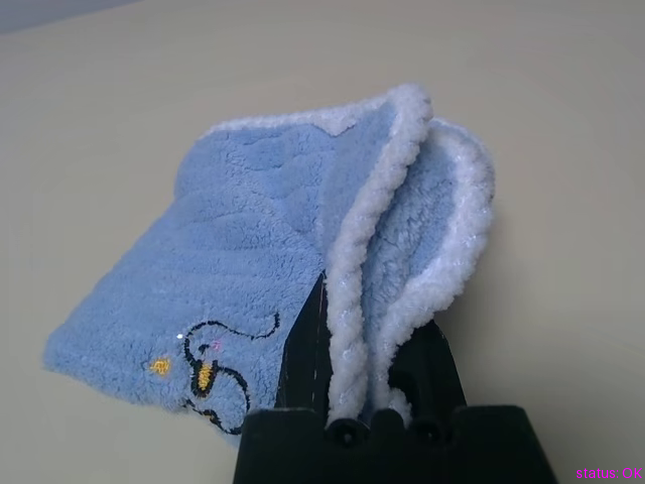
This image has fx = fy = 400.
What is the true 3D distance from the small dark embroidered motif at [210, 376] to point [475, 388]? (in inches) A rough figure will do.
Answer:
4
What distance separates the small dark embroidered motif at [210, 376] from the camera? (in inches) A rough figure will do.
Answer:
5
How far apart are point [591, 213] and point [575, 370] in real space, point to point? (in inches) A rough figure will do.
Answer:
3
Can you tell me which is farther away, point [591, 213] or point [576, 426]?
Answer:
point [591, 213]
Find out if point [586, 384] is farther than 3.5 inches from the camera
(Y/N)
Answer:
Y
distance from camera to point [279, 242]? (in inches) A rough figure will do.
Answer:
6
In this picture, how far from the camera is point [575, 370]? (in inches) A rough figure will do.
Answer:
6
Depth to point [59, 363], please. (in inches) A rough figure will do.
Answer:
6
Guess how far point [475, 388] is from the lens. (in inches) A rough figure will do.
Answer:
6
